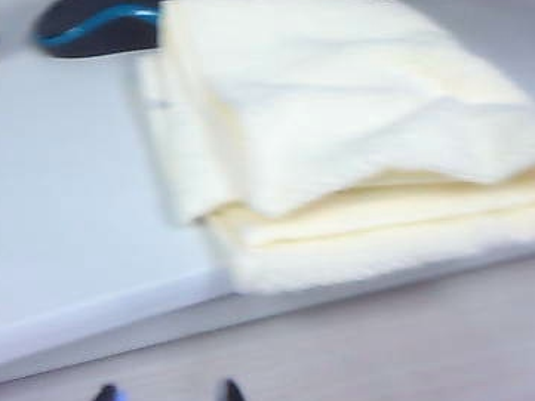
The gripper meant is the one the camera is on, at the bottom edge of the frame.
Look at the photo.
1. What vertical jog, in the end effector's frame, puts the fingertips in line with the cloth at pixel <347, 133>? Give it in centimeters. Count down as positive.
7.0
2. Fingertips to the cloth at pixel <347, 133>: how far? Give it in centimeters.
22.0
